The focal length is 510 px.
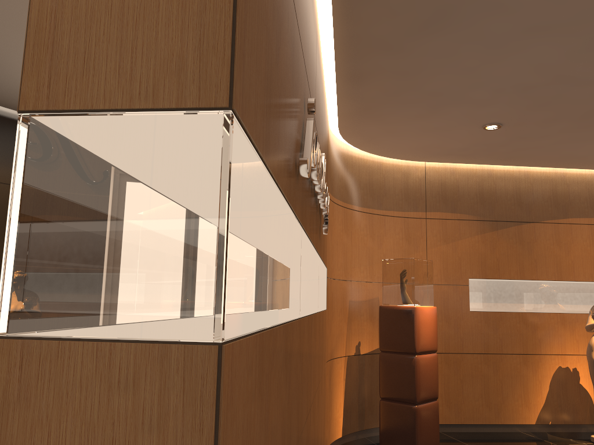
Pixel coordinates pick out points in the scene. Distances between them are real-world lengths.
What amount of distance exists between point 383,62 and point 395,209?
9.34 ft

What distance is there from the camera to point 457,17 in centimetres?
323

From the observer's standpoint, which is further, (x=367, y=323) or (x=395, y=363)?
(x=367, y=323)

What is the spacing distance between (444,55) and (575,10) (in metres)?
0.87

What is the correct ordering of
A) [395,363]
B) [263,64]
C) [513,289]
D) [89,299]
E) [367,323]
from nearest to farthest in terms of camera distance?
[89,299] < [263,64] < [395,363] < [367,323] < [513,289]

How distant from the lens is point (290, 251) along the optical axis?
73.6 inches

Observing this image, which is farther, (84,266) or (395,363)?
(395,363)

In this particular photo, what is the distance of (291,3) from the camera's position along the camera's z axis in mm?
1792

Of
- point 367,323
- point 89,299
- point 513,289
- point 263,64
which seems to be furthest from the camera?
point 513,289

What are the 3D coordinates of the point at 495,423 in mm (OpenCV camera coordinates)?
(2396, 2432, 6223)

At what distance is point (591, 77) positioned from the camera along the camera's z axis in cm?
404

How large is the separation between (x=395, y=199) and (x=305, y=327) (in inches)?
167

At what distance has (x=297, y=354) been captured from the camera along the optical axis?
6.83ft

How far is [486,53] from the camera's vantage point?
3682mm

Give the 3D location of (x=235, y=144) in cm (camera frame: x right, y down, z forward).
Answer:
(-11, -14, 94)

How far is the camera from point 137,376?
845 mm

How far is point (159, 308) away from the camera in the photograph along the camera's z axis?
86 cm

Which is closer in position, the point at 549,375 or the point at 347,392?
the point at 347,392

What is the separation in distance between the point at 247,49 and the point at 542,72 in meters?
3.65

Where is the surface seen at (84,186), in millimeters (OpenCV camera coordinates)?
(-376, -63, 910)

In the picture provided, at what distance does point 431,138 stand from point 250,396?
16.2ft

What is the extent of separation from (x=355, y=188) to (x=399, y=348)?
1921 millimetres

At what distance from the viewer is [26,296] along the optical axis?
89cm
